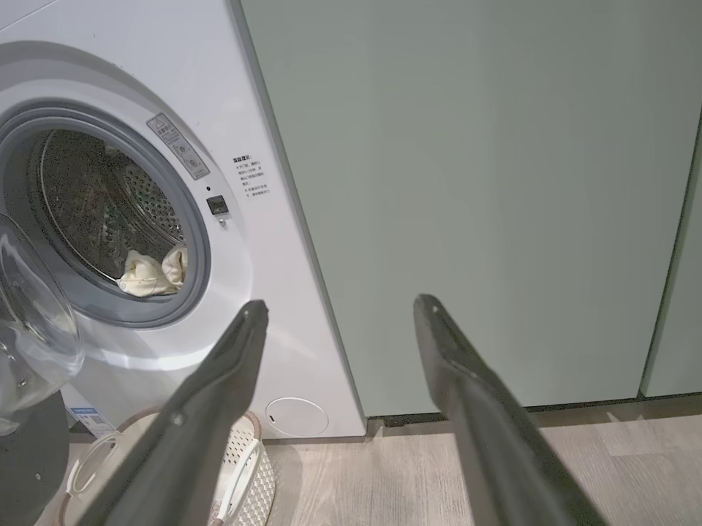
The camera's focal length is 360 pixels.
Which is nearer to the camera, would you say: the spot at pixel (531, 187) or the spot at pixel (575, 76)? the spot at pixel (575, 76)
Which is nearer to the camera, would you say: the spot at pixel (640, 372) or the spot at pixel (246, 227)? the spot at pixel (246, 227)
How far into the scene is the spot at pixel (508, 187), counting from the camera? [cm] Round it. 38 cm
